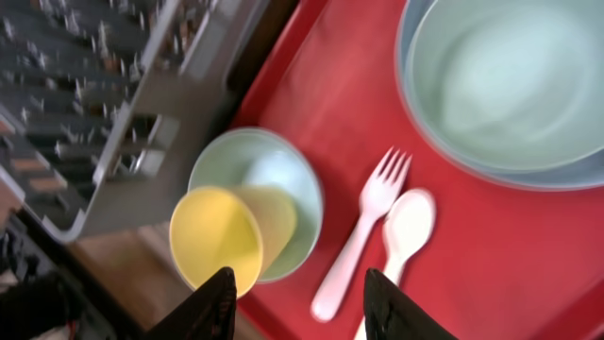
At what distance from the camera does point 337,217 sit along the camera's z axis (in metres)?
0.262

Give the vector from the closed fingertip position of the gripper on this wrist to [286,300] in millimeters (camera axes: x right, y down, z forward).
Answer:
(-12, 88, 190)

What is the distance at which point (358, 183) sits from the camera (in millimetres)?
253

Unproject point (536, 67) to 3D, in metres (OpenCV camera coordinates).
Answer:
(0.158, -0.068, 0.201)

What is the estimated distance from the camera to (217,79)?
0.830 feet

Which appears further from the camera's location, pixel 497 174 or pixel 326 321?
pixel 326 321

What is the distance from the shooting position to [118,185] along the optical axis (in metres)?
0.240

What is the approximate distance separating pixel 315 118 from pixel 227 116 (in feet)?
0.280

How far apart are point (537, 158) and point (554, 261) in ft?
0.237

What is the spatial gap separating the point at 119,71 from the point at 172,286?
9.83 inches

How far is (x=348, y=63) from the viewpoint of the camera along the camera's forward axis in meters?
0.249

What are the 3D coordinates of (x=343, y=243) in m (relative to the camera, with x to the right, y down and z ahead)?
(0.038, 0.063, 0.261)

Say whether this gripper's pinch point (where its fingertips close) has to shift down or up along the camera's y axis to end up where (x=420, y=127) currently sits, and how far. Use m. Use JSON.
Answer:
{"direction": "up", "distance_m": 0.067}

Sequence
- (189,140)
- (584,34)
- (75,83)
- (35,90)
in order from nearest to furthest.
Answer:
(584,34), (189,140), (35,90), (75,83)

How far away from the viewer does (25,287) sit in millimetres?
338

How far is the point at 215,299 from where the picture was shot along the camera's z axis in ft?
0.240

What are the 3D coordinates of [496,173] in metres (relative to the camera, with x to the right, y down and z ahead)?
(0.133, 0.003, 0.203)

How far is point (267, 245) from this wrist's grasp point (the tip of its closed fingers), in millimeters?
103

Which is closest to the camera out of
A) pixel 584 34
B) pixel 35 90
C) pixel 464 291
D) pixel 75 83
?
pixel 584 34

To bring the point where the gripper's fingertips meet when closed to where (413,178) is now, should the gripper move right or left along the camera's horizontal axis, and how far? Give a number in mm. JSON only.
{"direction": "right", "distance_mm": 89}

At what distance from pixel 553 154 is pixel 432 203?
0.081 m

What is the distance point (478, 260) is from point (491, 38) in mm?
158

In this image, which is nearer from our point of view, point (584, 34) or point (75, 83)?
point (584, 34)

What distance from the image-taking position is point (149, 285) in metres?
0.350

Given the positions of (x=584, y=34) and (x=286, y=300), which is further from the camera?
(x=286, y=300)

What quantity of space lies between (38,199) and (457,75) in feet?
1.169

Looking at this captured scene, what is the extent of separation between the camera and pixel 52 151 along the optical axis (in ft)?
1.054
